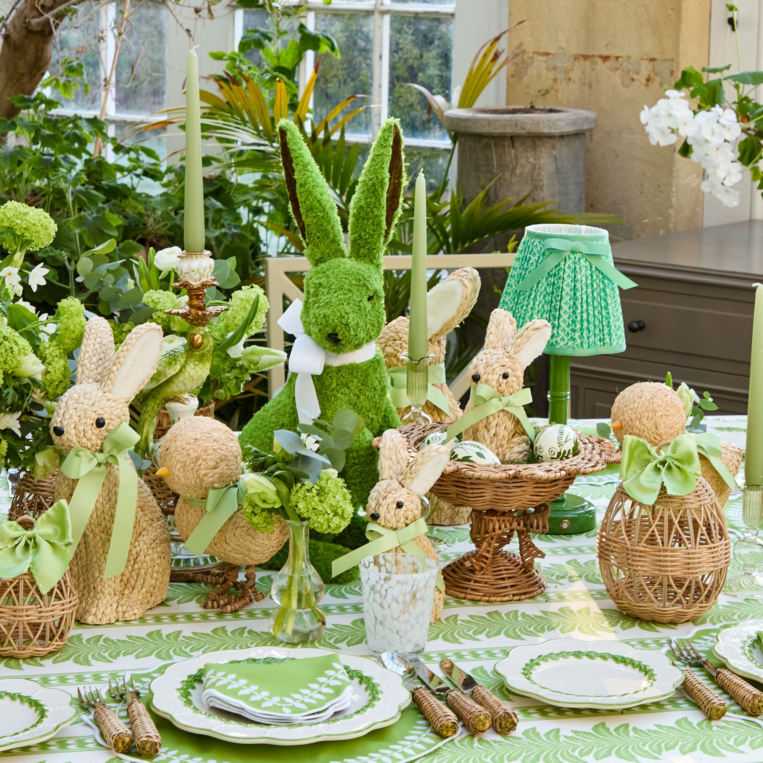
Q: closest to cam between the green rimmed plate seen at (x=231, y=727) and the rattan egg basket stand seen at (x=506, y=515)? Return JSON.
A: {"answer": "green rimmed plate"}
Q: Guess how far the woven straw bunny seen at (x=89, y=433) is from the lens. In metres, please. Return JSON.
A: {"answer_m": 1.95}
Q: The green taper candle seen at (x=193, y=158) to the woven straw bunny seen at (x=89, y=433), how far in metres? Return JSON.
A: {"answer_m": 0.35}
